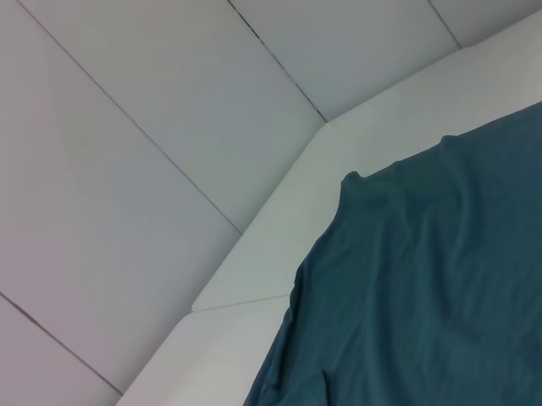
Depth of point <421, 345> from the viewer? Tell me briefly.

Depth: 439 millimeters.

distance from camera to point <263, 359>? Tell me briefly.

Estimated at 613 millimeters.

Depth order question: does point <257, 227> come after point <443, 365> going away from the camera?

Yes.

